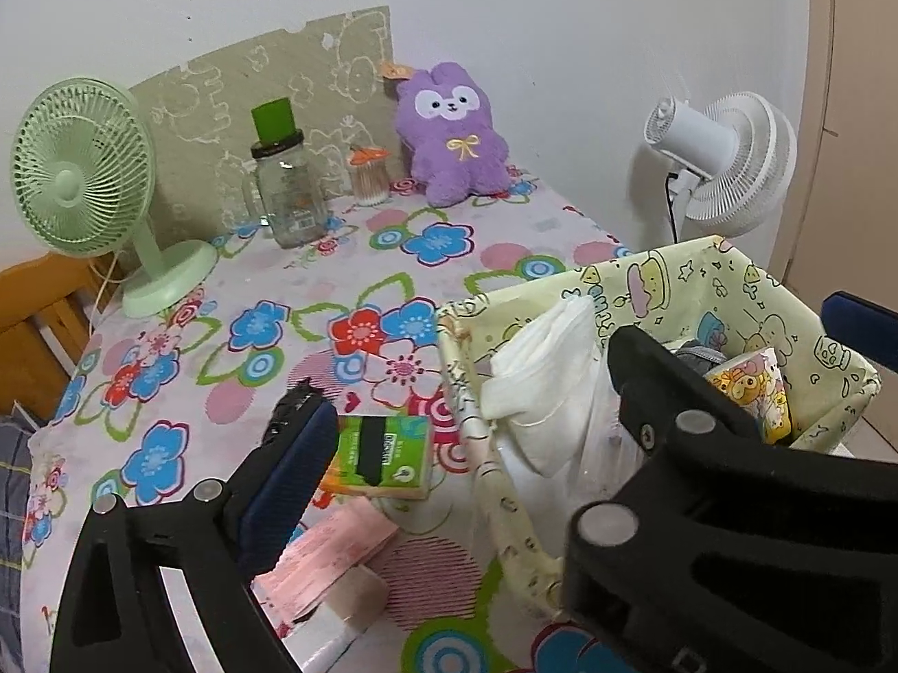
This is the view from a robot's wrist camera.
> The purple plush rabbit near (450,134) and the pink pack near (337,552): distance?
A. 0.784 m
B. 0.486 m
B
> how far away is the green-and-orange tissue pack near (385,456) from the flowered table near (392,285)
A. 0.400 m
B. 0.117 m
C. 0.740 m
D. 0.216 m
D
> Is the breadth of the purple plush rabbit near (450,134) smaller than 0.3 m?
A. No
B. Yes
B
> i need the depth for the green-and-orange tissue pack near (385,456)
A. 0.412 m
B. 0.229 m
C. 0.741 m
B
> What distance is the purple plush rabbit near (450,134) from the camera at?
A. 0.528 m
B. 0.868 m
A
